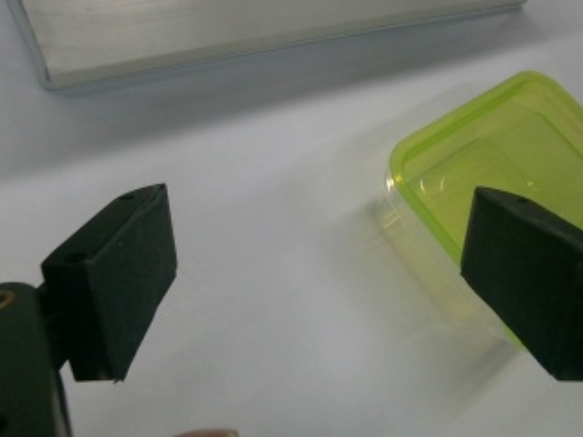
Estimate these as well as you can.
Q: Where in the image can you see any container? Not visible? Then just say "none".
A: (525, 172)
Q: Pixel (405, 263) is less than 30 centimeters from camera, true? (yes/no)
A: Yes.
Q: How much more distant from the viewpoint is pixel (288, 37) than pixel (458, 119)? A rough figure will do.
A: Approx. 5 centimeters.
